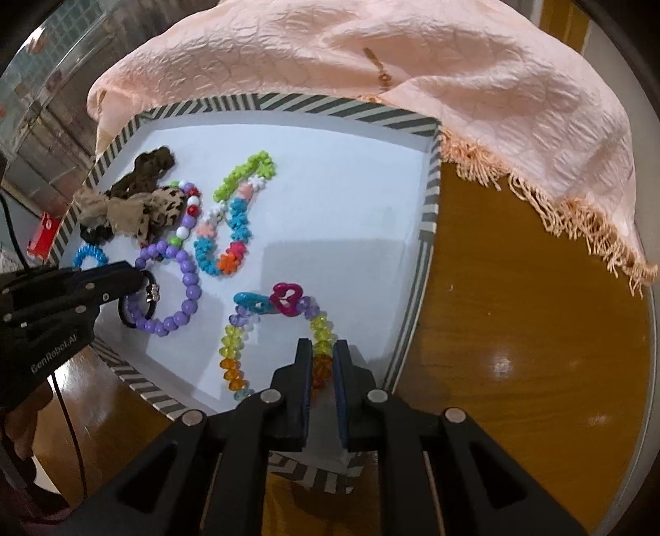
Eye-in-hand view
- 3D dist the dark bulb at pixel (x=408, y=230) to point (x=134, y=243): not in frame
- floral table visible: N
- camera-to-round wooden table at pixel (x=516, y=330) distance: 4.9 inches
